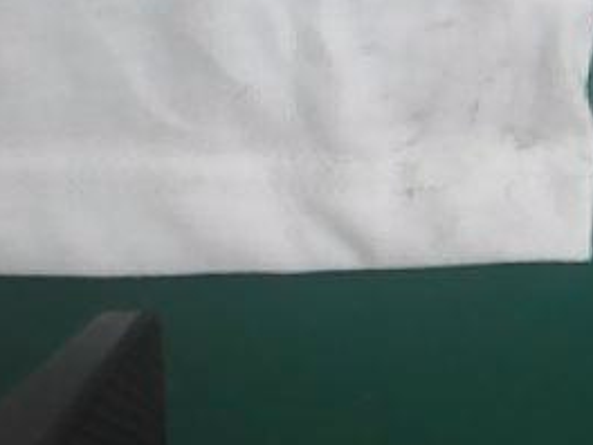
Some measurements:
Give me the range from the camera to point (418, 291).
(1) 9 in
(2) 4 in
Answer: (1) 9 in
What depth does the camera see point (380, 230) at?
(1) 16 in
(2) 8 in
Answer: (2) 8 in
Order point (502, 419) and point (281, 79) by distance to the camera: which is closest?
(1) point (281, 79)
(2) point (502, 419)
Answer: (1) point (281, 79)
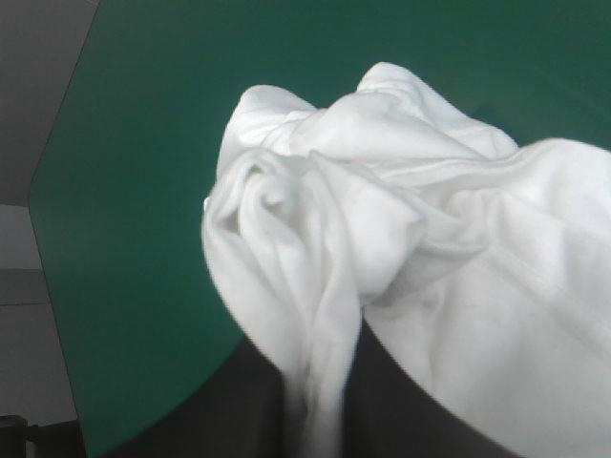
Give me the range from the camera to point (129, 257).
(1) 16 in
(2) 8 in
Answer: (1) 16 in
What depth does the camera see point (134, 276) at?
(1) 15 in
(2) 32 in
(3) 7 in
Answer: (1) 15 in
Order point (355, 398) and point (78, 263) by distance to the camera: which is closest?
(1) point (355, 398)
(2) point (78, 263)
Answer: (1) point (355, 398)
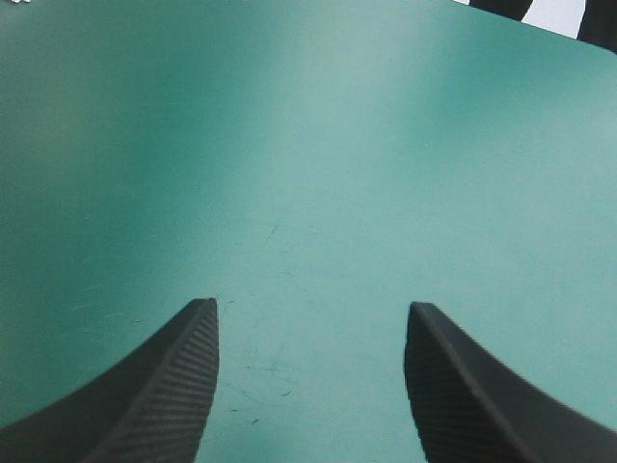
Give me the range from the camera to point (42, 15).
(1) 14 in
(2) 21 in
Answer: (2) 21 in
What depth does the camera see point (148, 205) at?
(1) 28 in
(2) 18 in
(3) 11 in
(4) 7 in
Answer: (2) 18 in
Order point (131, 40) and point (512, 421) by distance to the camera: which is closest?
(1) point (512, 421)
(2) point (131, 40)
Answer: (1) point (512, 421)
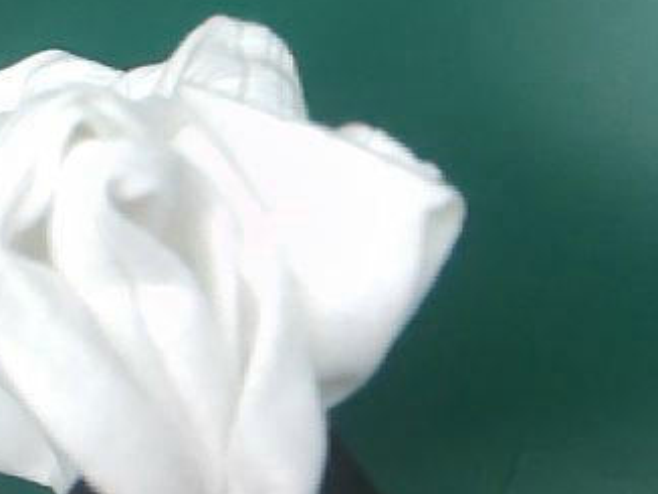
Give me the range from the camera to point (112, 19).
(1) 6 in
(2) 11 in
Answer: (2) 11 in
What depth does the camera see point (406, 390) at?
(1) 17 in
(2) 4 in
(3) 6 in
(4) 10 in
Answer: (4) 10 in
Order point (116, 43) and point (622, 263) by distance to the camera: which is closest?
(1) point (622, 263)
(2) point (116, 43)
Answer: (1) point (622, 263)
